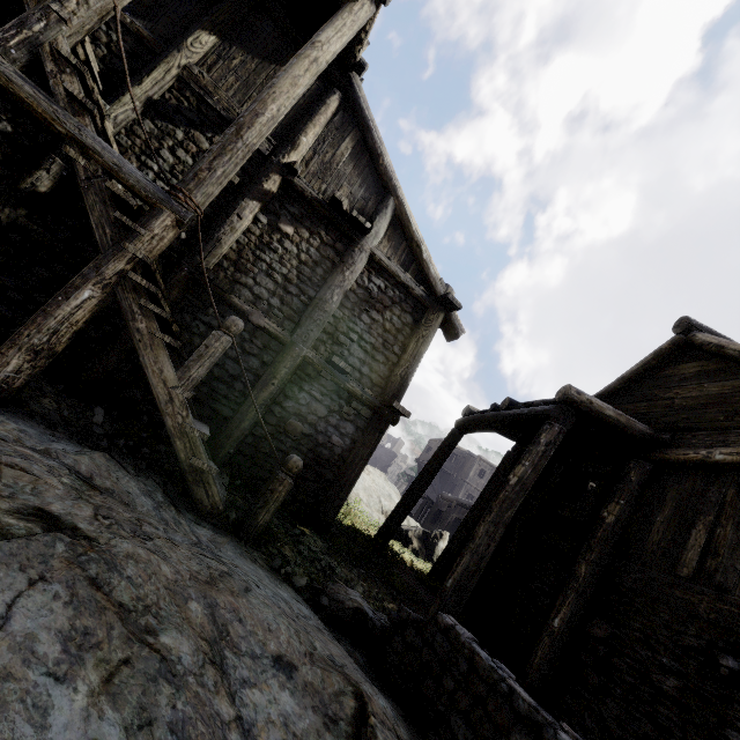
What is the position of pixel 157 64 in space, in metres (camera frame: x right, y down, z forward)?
(-3.90, -5.62, 6.80)

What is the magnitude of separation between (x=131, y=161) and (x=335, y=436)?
6.39 m

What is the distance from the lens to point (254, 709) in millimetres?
2600

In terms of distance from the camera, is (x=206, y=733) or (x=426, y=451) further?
(x=426, y=451)

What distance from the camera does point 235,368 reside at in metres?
7.17

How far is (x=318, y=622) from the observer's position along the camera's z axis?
4.09 meters

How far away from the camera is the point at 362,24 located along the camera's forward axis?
6.43 meters

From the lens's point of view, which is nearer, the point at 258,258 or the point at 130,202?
the point at 130,202

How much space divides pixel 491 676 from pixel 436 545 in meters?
12.8

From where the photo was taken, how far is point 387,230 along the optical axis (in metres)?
8.83

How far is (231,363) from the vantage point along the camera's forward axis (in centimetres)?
715

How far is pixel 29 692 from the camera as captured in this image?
6.76 ft

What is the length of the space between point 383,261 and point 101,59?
6.24 metres

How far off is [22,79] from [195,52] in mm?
4015

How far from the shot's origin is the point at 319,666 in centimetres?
320

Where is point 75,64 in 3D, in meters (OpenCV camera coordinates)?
(-3.55, -3.69, 4.46)

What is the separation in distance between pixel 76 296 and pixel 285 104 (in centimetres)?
407

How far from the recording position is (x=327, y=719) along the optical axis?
9.36 ft

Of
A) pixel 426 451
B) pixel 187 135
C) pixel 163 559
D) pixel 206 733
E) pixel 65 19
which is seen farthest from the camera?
pixel 426 451

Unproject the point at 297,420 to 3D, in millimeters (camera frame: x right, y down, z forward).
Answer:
(-1481, 1031, 7582)

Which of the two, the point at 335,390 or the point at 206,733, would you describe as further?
the point at 335,390

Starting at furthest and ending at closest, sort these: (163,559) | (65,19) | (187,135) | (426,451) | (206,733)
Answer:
(426,451)
(187,135)
(65,19)
(163,559)
(206,733)

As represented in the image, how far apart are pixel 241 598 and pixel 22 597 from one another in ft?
5.07
